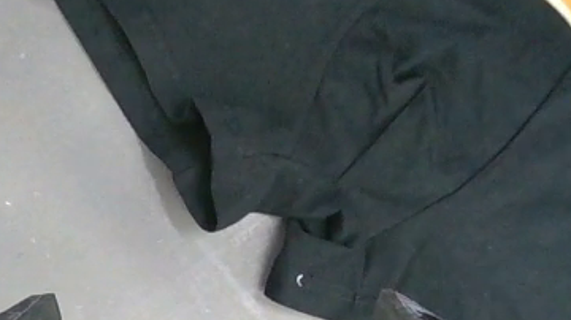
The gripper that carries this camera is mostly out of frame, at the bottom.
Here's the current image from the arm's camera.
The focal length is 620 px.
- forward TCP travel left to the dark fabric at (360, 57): 167mm
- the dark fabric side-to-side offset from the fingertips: 68mm to the right
